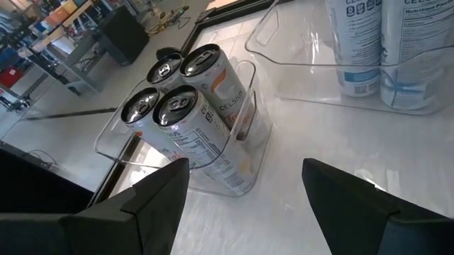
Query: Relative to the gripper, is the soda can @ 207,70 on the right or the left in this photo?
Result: left
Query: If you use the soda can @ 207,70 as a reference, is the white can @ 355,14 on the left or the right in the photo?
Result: right
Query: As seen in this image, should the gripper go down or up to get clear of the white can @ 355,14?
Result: down
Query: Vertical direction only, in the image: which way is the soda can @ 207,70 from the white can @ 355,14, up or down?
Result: down
